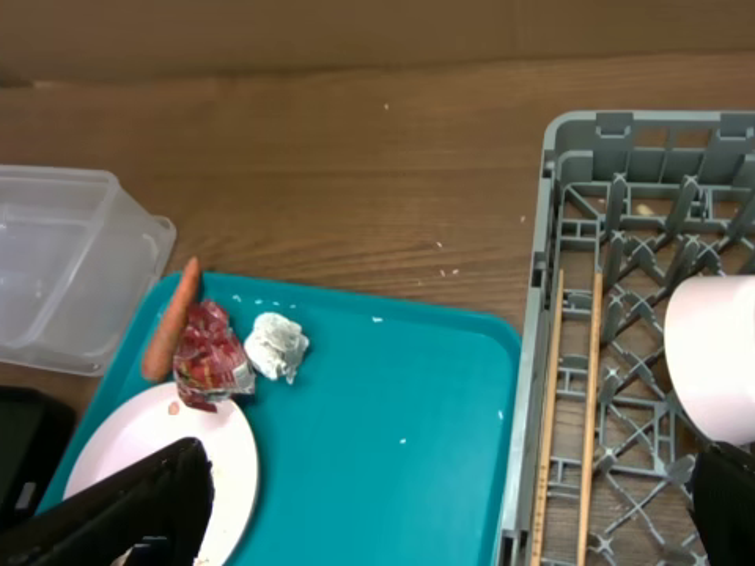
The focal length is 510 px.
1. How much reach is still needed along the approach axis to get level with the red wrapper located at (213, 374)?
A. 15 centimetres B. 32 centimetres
B.
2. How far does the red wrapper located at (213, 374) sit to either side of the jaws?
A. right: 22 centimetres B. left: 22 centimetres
B.
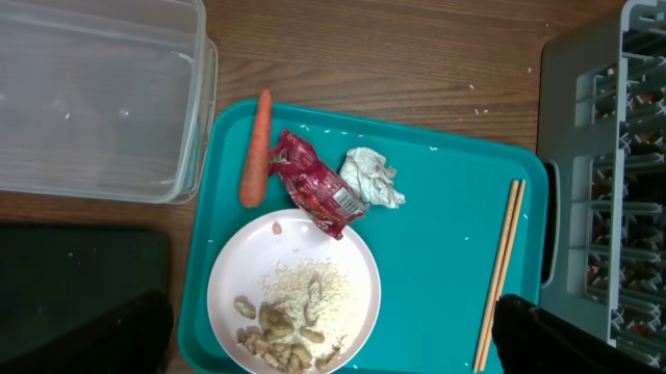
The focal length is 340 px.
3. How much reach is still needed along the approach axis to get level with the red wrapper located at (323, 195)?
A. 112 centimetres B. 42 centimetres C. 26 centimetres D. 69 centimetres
C.
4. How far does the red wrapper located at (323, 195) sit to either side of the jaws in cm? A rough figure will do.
Left: 1 centimetre.
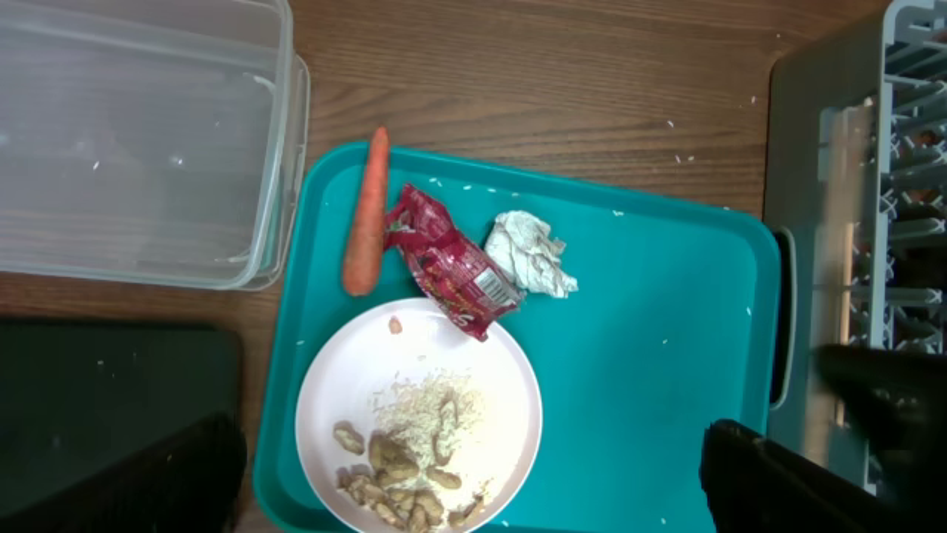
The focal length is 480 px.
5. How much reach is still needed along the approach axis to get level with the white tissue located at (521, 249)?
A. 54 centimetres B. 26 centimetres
B.
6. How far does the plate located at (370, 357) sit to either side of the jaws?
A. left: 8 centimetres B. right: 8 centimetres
A.
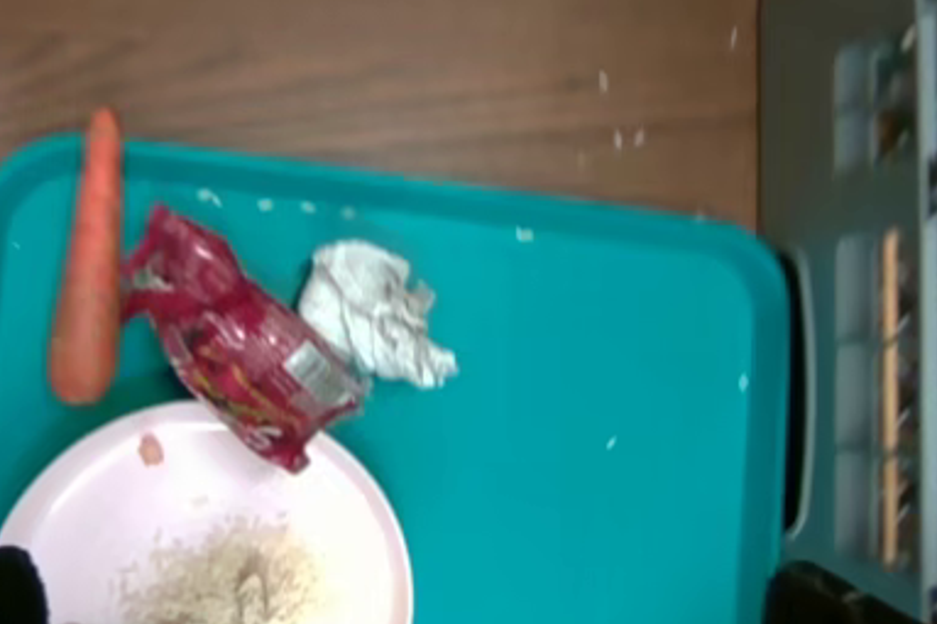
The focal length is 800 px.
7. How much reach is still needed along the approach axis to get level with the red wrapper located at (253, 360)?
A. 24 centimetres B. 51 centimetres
A.
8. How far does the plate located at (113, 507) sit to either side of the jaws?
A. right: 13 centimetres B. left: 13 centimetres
B.
